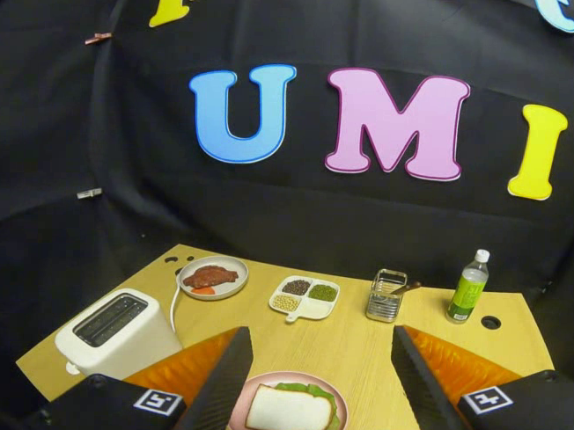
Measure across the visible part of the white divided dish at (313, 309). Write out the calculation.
Actual size ≈ 16.1 cm
Edges: (271, 294), (334, 306)
Size in the image = sqrt((334 - 271)^2 + (306 - 294)^2) = 64 px
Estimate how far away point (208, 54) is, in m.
0.684
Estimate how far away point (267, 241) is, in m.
0.902
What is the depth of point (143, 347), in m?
0.354
